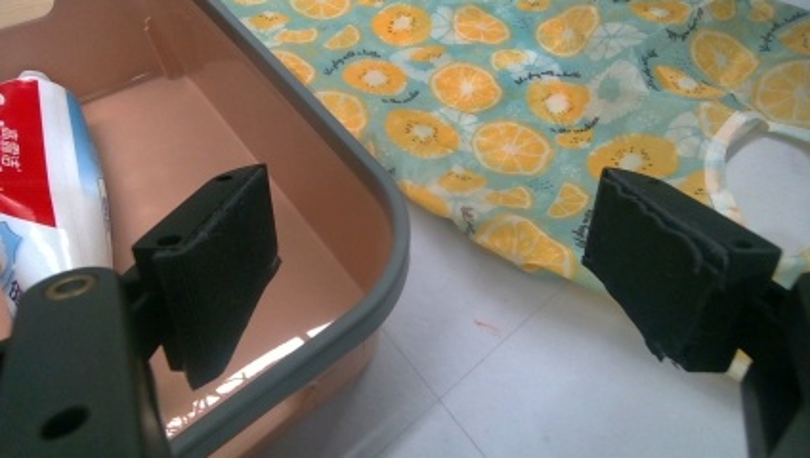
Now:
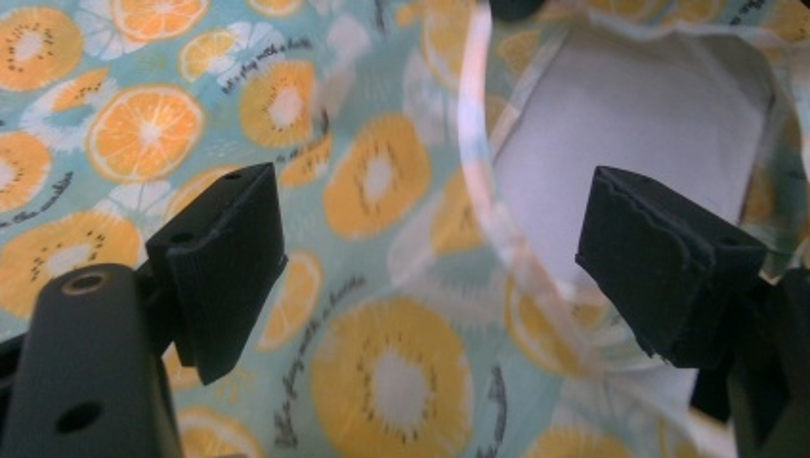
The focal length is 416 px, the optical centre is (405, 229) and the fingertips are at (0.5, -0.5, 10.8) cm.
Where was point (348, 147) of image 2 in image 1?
[606, 141]
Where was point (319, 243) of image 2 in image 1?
[583, 179]
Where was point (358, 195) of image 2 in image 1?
[613, 165]
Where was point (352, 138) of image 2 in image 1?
[610, 137]
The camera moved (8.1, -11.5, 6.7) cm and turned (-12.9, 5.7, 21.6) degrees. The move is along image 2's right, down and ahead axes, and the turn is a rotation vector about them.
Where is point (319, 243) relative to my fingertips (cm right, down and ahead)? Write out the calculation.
Match in image 1: (583, 179)
Lens distortion: small
Corrected for the turn = (583, 179) rotated by (12.9, -5.7, -21.6) degrees = (498, 27)
Disparity in y = 27 − 243 = -216 px
Pixels from centre = 27 − 229 = -202 px
Depth = (focal length × move down − pixels from centre × move ahead) ÷ disparity = (416 × (-11.5) − (-202) × 6.7) ÷ (-216) = (-4784 − (-1353.4)) ÷ (-216) = -3430.6 ÷ (-216) = 15.9 cm
Right of the camera = (x − centre x) × depth ÷ focal length = (319 − 405) × 15.9 ÷ 416 = -3.3 cm
Down from the camera = (y − centre y) × depth ÷ focal length = (243 − 229) × 15.9 ÷ 416 = 0.5 cm
Offset = (right, down, depth) − fingertips = (-3.3, 0.5, 15.9) − (0.5, -0.5, 10.8) = (-3.8, 1.0, 5.1) cm
Between the fingers? no
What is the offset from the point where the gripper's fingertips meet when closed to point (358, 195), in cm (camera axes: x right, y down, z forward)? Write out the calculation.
Match in image 1: (613, 165)
Lens distortion: small
Corrected for the turn = (613, 165) rotated by (12.9, -5.7, -21.6) degrees = (522, 1)
Disparity in y = 1 − 195 = -194 px
Pixels from centre = 1 − 229 = -228 px
Depth = (focal length × move down − pixels from centre × move ahead) ÷ disparity = (416 × (-11.5) − (-228) × 6.7) ÷ (-194) = (-4784 − (-1527.6)) ÷ (-194) = -3256.4 ÷ (-194) = 16.8 cm
Right of the camera = (x − centre x) × depth ÷ focal length = (358 − 405) × 16.8 ÷ 416 = -1.9 cm
Down from the camera = (y − centre y) × depth ÷ focal length = (195 − 229) × 16.8 ÷ 416 = -1.4 cm
Offset = (right, down, depth) − fingertips = (-1.9, -1.4, 16.8) − (0.5, -0.5, 10.8) = (-2.4, -0.9, 6.0) cm
Between the fingers? no
